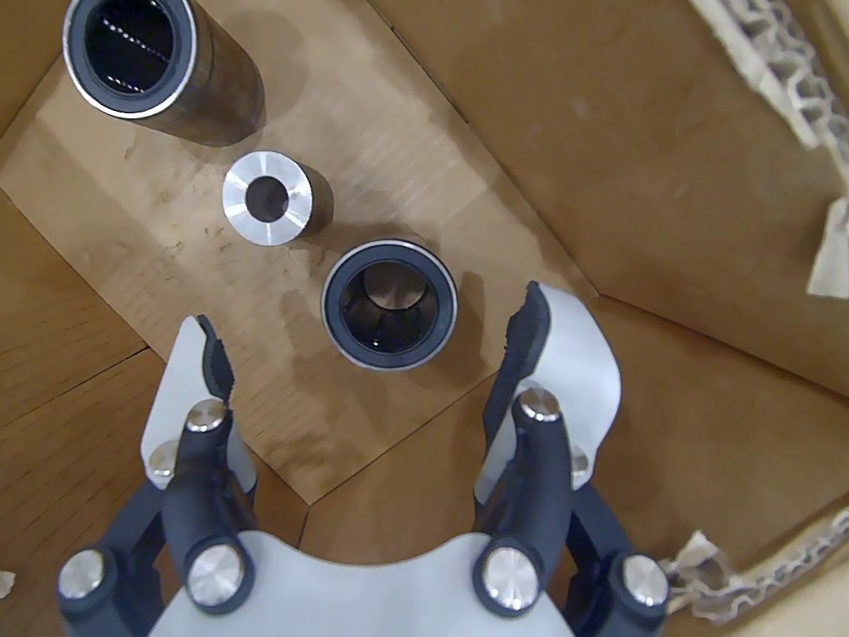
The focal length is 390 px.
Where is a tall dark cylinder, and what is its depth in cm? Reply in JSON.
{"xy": [140, 69], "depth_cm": 15.5}
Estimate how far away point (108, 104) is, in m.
0.134
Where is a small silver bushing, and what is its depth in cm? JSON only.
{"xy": [267, 196], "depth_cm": 16.5}
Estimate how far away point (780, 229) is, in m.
0.068
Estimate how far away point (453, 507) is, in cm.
15.8
